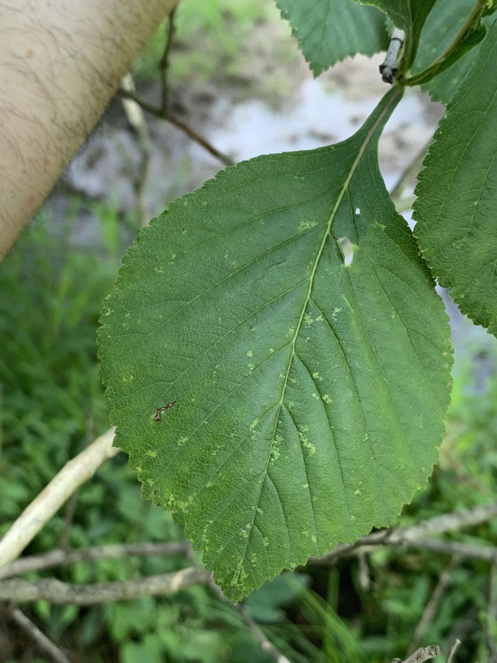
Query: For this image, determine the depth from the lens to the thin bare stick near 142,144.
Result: 397 mm
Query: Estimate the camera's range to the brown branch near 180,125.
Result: 281 mm
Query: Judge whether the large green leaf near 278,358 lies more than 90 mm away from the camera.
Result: Yes
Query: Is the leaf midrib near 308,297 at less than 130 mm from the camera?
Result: No
